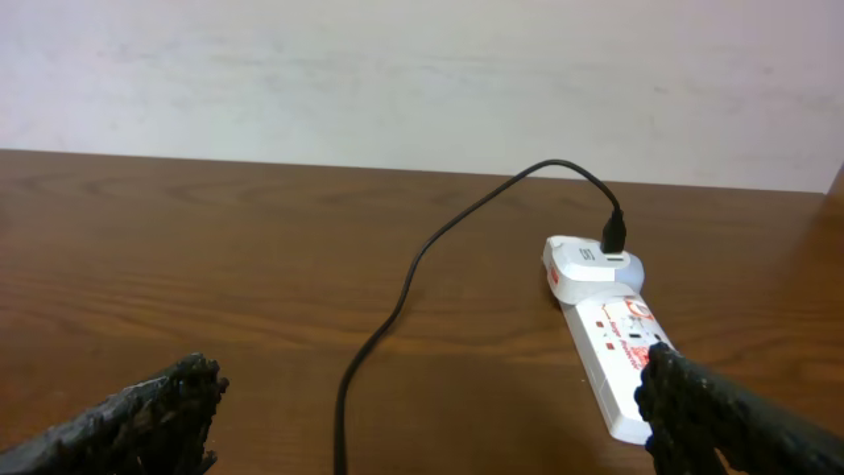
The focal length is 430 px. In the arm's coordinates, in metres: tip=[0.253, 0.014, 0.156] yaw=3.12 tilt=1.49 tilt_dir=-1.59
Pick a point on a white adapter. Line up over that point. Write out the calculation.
White adapter: pixel (596, 279)
Where the gripper would land: below the picture
Error right in the picture ≈ 0.139 m
Error up in the picture ≈ 0.209 m
Picture right, in the arm's axes = (cos(yaw), sin(yaw)) = (cos(3.12), sin(3.12)) = (-1.000, 0.022)
Picture up, in the arm's axes = (-sin(yaw), cos(yaw)) = (-0.022, -1.000)
Move = error right * picture right + error up * picture up = 0.139 * (-1.000, 0.022) + 0.209 * (-0.022, -1.000) = (-0.144, -0.206) m
New position = tip + move = (0.253, 0.014) + (-0.144, -0.206) = (0.109, -0.192) m
Distance to move = sqrt((-0.144)^2 + (-0.206)^2) = 0.251 m
Lined up already (within 0.02 m)? 0.251 >= 0.02, so no
